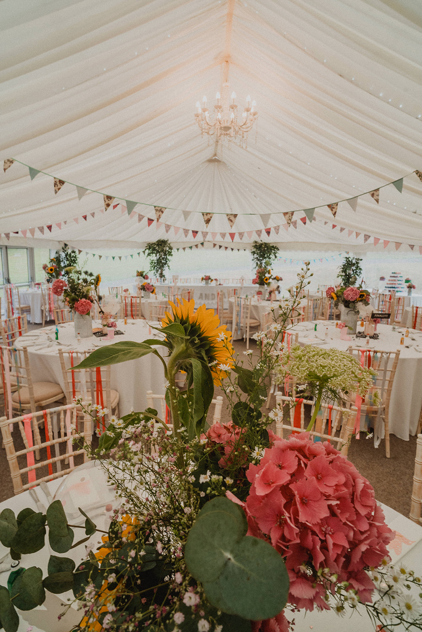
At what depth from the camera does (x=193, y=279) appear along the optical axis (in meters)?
12.0

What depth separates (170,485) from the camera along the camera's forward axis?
1.69ft

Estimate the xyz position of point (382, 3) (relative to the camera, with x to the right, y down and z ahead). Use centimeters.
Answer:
(91, -165, 171)

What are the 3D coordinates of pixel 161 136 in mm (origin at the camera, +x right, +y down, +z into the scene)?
(-589, -2159, 3879)

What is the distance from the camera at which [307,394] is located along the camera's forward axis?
761 millimetres

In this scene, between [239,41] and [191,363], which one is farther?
[239,41]

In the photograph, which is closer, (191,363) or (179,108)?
(191,363)

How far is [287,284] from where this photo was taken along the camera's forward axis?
38.0 ft

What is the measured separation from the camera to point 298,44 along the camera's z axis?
7.80 feet

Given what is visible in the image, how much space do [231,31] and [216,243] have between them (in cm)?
816

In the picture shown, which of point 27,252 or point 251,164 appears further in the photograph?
point 27,252

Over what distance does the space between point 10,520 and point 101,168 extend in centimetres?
403

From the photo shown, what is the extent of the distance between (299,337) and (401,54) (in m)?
2.51

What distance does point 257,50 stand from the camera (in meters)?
2.80

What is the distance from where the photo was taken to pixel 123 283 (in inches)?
498

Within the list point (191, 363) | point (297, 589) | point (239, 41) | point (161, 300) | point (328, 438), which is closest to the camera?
point (297, 589)

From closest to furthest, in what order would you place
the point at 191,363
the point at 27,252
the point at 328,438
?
the point at 191,363, the point at 328,438, the point at 27,252

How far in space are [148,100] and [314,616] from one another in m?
3.66

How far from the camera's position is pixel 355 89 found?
247 cm

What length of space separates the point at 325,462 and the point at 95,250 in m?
11.4

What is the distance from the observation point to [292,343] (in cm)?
361

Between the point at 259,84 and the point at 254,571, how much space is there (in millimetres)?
3942

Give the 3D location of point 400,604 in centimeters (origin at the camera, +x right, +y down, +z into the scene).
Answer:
(27, 41, 46)
